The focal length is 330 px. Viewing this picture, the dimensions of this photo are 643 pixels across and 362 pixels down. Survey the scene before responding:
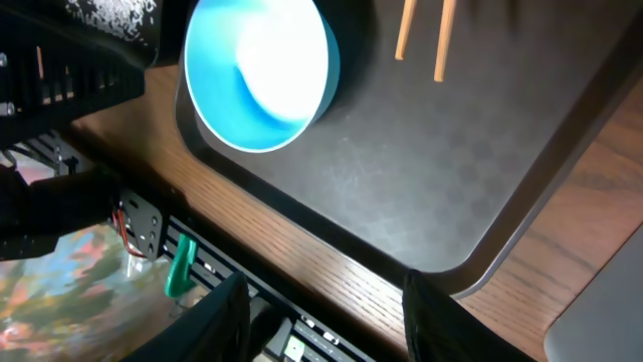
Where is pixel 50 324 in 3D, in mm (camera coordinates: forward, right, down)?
(1136, -942, 510)

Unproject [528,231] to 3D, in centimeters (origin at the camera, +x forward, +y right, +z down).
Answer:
(20.9, 13.6, 3.4)

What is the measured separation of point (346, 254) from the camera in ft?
0.837

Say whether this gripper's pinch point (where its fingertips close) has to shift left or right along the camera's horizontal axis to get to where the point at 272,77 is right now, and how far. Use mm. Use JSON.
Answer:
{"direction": "left", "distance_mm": 37}

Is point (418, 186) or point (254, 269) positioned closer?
point (418, 186)

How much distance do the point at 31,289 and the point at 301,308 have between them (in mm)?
1198

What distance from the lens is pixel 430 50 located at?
209 millimetres

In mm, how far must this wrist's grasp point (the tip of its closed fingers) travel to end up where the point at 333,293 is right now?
209

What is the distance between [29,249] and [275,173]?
0.244 m

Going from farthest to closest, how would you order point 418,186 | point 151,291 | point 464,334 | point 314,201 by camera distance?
point 151,291 → point 314,201 → point 418,186 → point 464,334

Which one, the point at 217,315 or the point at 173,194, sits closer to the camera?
the point at 217,315

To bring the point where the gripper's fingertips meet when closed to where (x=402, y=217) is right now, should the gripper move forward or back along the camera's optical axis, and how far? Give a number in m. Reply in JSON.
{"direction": "forward", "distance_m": 0.148}

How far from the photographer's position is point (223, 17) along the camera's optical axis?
238 mm

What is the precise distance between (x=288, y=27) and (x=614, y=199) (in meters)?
0.238

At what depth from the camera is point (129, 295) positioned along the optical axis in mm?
1375

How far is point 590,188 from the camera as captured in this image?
0.189 metres

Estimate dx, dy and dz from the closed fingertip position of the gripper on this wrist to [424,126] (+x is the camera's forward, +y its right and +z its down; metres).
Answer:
(0.127, 0.072, -0.071)

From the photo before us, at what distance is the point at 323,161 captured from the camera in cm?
26.3

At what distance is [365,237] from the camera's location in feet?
0.856

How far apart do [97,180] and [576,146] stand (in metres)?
0.423

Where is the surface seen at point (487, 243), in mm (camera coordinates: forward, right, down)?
(217, 113, 43)

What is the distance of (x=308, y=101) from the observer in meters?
0.254

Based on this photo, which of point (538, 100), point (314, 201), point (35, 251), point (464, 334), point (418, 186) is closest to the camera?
point (464, 334)

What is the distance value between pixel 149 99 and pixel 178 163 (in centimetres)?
7.5

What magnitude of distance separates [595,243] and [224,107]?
0.883ft

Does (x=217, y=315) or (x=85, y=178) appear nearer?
(x=217, y=315)

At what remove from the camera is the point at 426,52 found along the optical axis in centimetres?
21.0
